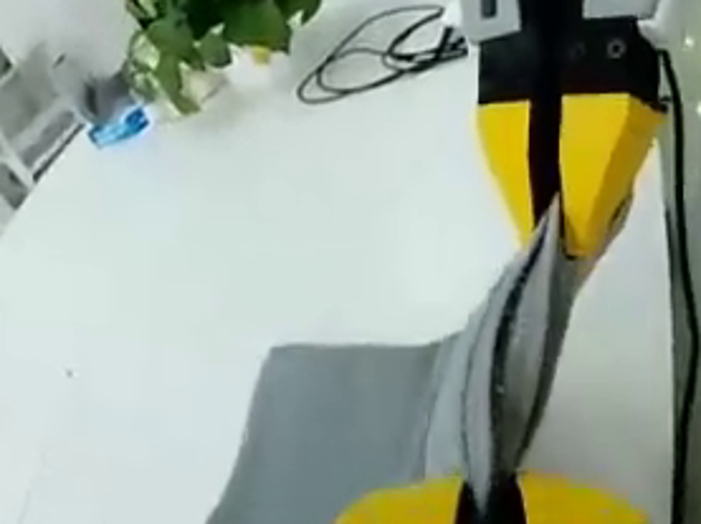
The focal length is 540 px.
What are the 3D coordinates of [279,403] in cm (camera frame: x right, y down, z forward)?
(-5.9, 10.7, 40.4)

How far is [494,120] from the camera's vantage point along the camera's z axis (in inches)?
6.24

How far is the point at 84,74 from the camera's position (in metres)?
2.645

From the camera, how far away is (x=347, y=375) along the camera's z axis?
39.5 centimetres

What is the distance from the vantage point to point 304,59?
2.745 ft

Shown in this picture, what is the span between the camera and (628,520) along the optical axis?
7.6cm

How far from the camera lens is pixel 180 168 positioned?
2.476ft

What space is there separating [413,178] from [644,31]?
395 millimetres

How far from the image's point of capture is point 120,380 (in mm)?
510

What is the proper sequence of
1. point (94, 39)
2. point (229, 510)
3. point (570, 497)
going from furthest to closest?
point (94, 39) > point (229, 510) > point (570, 497)

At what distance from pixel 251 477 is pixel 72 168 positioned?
35.13 inches

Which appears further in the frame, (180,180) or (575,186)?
(180,180)

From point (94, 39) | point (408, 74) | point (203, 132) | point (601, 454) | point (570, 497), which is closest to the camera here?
point (570, 497)

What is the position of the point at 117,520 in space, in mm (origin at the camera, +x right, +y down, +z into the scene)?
(-219, 218, 399)

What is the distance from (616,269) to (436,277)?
0.140m

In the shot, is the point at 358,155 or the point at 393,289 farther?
the point at 358,155

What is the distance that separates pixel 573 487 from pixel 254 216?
1.715 ft

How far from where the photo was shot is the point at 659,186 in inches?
15.12

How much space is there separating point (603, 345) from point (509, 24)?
24.5 centimetres

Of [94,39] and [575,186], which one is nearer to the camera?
[575,186]

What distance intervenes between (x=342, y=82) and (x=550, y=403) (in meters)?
0.547

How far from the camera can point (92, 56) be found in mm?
2657

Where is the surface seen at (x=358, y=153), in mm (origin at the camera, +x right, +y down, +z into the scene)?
(6, -118, 585)
